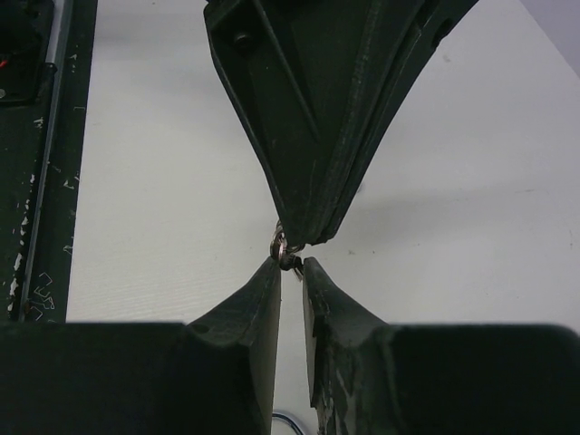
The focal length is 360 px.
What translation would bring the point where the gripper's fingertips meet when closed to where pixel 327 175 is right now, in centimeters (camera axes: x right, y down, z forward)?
(1.1, -3.3, -3.9)

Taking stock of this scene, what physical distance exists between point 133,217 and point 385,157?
288mm

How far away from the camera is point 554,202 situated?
16.48 inches

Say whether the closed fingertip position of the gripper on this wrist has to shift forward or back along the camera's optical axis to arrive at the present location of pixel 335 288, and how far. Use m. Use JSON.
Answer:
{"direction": "back", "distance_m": 0.043}

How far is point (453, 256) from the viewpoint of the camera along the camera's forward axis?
37.1 cm

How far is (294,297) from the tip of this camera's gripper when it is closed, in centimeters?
19.2

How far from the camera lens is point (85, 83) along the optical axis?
43.6 cm

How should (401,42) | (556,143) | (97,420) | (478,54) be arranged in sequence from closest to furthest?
(97,420) → (401,42) → (556,143) → (478,54)

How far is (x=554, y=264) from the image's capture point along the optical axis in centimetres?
37.9

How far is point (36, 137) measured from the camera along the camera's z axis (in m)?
0.384

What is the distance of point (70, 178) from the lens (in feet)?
1.231

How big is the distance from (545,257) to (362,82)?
15.29 inches

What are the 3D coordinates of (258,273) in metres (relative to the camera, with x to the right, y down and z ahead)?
(-0.012, 0.018, 0.121)

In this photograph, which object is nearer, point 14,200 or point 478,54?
point 14,200

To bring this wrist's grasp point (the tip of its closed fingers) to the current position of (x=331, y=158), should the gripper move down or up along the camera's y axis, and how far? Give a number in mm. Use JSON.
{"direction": "up", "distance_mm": 38}

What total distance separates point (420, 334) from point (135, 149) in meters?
0.416

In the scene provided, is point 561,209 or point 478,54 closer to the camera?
point 561,209

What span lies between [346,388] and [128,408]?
0.035 metres

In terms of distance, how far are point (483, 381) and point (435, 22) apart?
0.110 metres

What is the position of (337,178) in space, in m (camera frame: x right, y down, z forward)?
(0.014, -0.014, 0.110)

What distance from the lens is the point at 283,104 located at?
0.117 meters

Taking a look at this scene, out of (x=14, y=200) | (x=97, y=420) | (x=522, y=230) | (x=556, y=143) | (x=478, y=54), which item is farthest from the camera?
(x=478, y=54)

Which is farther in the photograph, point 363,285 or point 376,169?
point 376,169

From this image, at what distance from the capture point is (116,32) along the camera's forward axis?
48.1 centimetres

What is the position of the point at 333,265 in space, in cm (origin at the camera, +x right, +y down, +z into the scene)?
(4.0, 4.4, 35.2)

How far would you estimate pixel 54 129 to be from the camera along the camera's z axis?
40.5cm

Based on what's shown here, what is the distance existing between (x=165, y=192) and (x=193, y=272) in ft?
0.313
